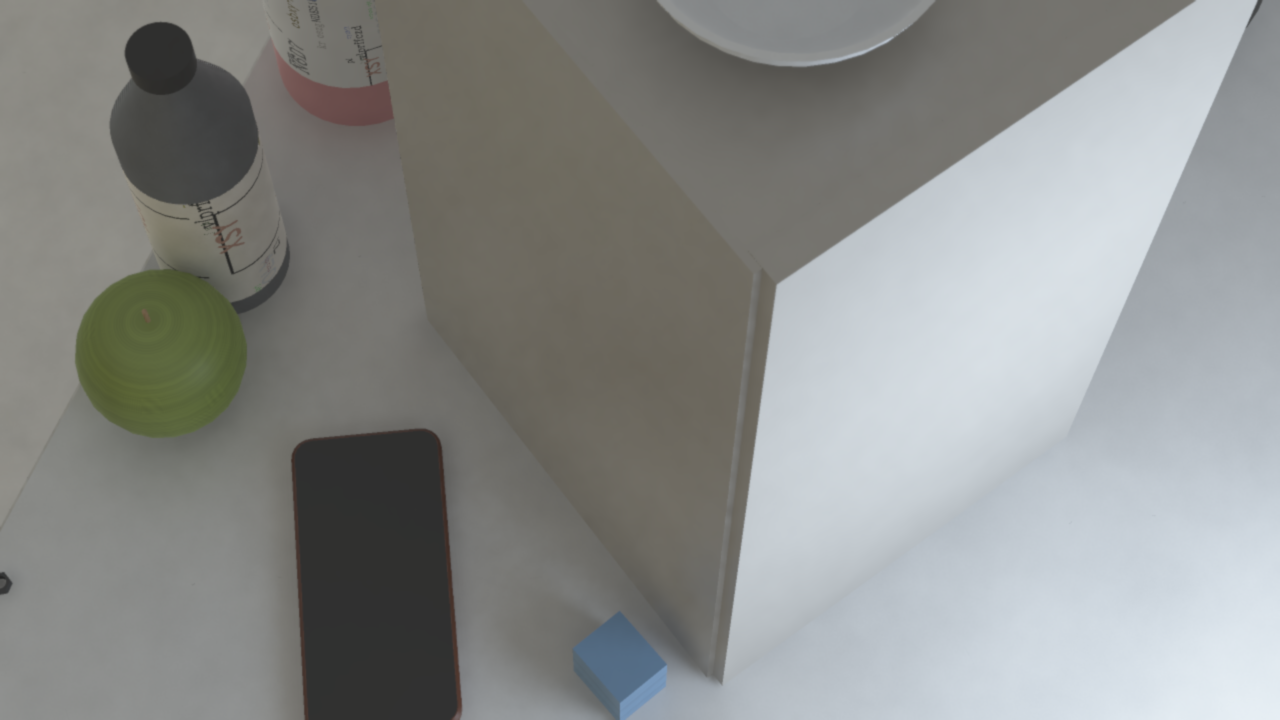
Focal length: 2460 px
What's the distance from my viewpoint to the bottle @ column 198, row 168? Give it in m. Reply in plain English. Answer: 1.130 m from the camera.
What's the distance from my viewpoint to the block @ column 619, row 667? Give it in m. Reply in plain English. Answer: 1.152 m from the camera.
What's the distance from my viewpoint to the surface at column 509, row 348? Give it in m. Reply in plain English. Answer: 1.142 m from the camera.
What's the distance from my viewpoint to the surface at column 432, row 713? Give it in m. Reply in plain English. Answer: 1.171 m from the camera.
